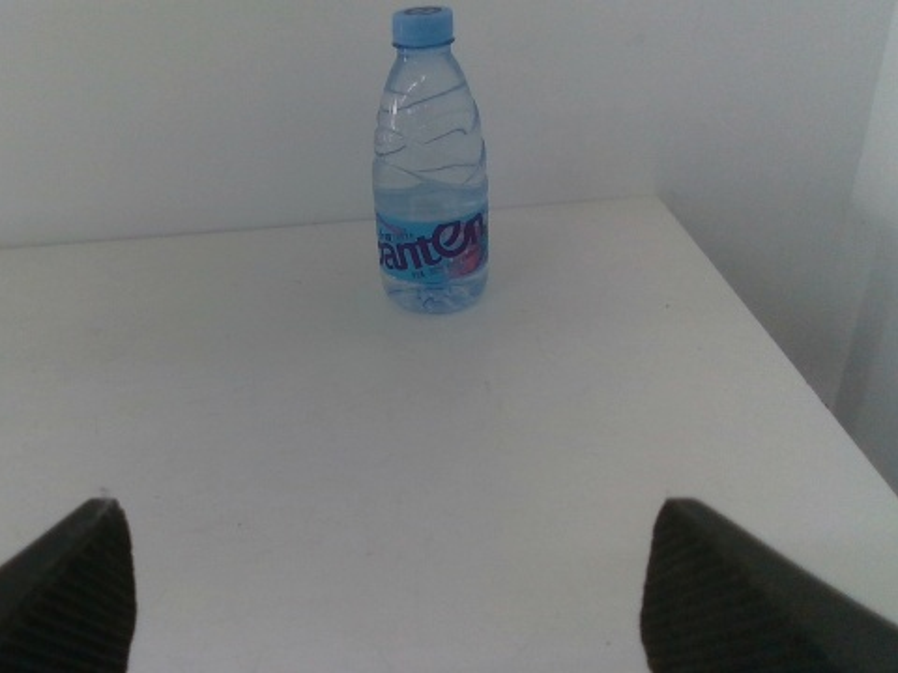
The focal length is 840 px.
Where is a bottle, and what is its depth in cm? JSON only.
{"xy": [429, 146], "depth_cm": 44.5}
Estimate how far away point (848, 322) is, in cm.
63.9
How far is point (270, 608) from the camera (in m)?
0.318
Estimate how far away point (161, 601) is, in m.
0.326
